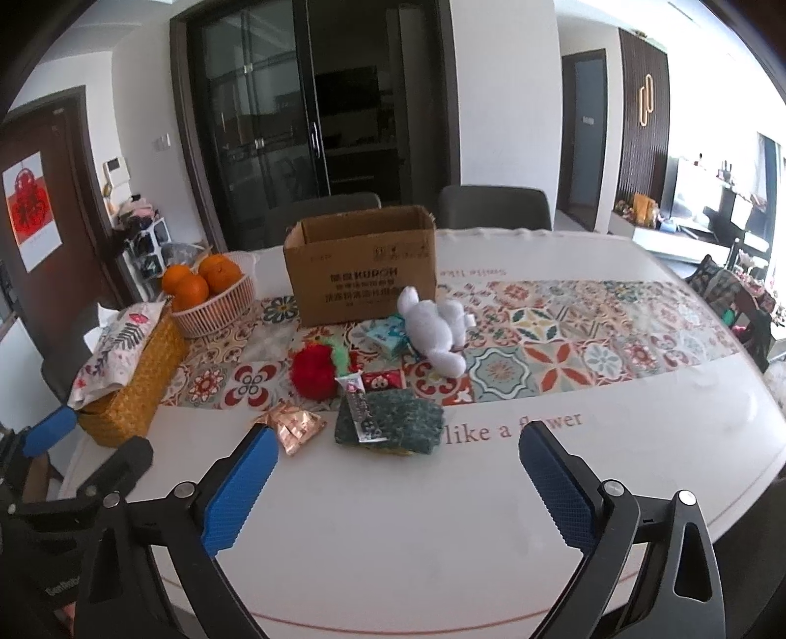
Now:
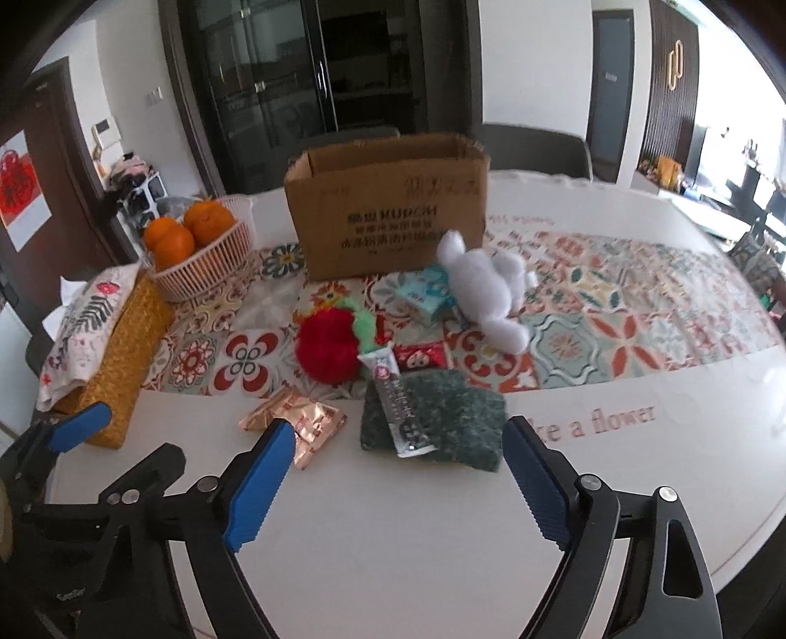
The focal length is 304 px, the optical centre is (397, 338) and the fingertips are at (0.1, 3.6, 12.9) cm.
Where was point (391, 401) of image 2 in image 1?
[356, 406]
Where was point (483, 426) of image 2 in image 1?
[423, 424]
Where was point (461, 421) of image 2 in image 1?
[405, 421]
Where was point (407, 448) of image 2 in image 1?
[366, 436]
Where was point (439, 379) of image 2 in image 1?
[394, 394]
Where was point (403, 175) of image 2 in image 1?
[370, 244]
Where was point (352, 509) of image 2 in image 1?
[328, 485]
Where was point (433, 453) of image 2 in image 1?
[385, 442]
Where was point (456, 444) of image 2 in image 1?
[401, 435]
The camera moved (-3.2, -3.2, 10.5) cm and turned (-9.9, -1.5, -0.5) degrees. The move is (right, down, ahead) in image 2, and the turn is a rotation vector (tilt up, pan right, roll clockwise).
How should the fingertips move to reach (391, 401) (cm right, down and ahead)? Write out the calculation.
Match in image 1: (356, 406)
Lens distortion: small
Corrected for the turn = (356, 406) rotated by (9.9, 1.5, 0.5) degrees = (365, 352)
Shift in y = 352 − 401 = -49 px
Pixels from centre = 352 − 338 = 14 px
Depth = (focal length × move down − pixels from centre × move ahead) / shift = (304 × (-3.2) − 14 × 10.5) / (-49) = (-972.8 − 147) / (-49) = -1119.8 / (-49) = 22.9 cm
Right of the camera = (x − centre x) × depth / focal length = (391 − 397) × 22.9 / 304 = -0.5 cm
Down from the camera = (y − centre y) × depth / focal length = (401 − 338) × 22.9 / 304 = 4.7 cm
From the fingertips = (right, down, depth) − fingertips = (-0.5, 4.7, 22.9) − (0.1, 3.6, 12.9) = (-0.6, 1.1, 10.0) cm
Is that point where the fingertips would close? no
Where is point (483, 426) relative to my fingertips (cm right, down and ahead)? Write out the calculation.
Match in image 1: (423, 424)
Lens distortion: small
Corrected for the turn = (423, 424) rotated by (9.9, 1.5, 0.5) degrees = (430, 370)
Shift in y = 370 − 426 = -56 px
Pixels from centre = 370 − 338 = 32 px
Depth = (focal length × move down − pixels from centre × move ahead) / shift = (304 × (-3.2) − 32 × 10.5) / (-56) = (-972.8 − 336) / (-56) = -1308.8 / (-56) = 23.4 cm
Right of the camera ≈ 7.0 cm
Down from the camera ≈ 7.2 cm
From the fingertips = (right, down, depth) − fingertips = (7.0, 7.2, 23.4) − (0.1, 3.6, 12.9) = (6.9, 3.6, 10.5) cm
Is that point where the fingertips would close? no
